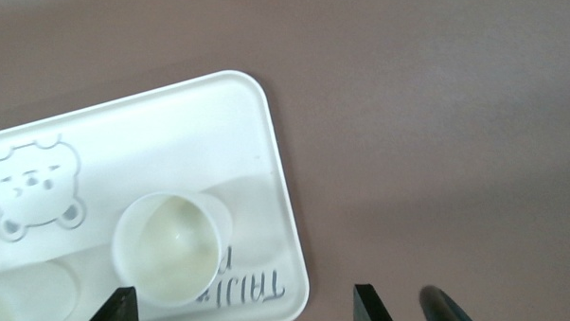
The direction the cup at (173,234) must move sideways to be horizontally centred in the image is right.
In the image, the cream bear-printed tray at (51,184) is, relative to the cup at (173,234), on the left.
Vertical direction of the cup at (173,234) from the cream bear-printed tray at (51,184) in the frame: down
